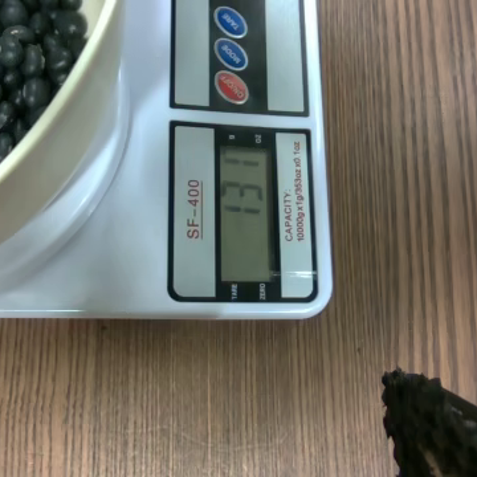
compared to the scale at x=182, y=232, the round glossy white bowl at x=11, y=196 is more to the left in this shot.
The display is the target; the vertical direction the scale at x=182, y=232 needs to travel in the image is up.
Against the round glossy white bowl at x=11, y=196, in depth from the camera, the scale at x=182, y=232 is farther.
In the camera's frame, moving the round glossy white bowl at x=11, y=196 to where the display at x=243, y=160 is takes 0.053 meters to the right, 0.022 meters up and 0.083 meters forward.
